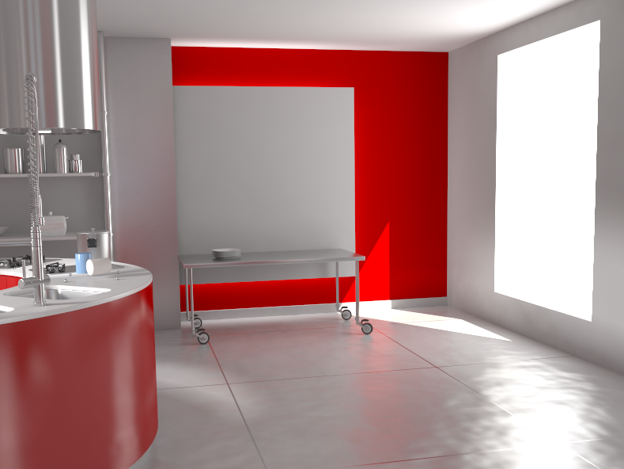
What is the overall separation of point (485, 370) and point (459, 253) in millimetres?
2305

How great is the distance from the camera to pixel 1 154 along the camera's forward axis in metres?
5.97

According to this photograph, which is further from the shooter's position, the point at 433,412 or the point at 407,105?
the point at 407,105

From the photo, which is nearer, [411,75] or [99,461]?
[99,461]

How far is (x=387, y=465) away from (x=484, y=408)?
1039 mm

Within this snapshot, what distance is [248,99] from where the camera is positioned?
6455 mm

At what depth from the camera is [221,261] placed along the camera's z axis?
19.2 feet

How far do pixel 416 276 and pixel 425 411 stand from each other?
10.9ft

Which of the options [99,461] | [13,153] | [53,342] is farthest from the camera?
[13,153]

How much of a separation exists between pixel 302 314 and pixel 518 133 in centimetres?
266

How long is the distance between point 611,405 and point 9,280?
3.53 metres

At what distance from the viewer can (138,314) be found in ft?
10.4

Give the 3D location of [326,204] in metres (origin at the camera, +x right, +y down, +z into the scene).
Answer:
(0.13, -0.28, 6.71)

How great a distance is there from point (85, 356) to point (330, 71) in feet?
15.6

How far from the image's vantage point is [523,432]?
3.73 m

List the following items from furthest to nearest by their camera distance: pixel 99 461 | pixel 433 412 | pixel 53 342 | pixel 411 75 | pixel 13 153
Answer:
pixel 411 75 > pixel 13 153 > pixel 433 412 > pixel 99 461 > pixel 53 342

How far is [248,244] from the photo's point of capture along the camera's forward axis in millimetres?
6555

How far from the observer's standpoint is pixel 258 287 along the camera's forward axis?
22.7 ft

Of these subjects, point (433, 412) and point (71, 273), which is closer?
point (71, 273)

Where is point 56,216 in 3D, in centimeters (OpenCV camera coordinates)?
(-210, -15, 572)

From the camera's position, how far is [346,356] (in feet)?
17.6

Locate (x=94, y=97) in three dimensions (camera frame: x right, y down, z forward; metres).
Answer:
(-1.22, -0.76, 3.92)

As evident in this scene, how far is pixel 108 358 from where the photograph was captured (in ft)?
9.58
